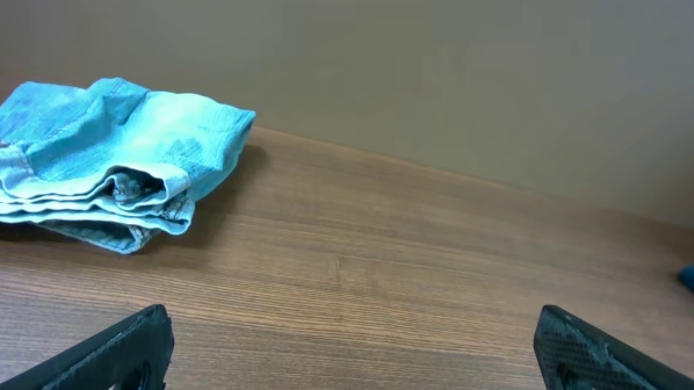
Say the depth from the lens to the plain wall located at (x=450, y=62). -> 21.9 inches
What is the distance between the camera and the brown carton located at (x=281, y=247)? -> Can't see any brown carton
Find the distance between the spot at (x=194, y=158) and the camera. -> 14.5 inches
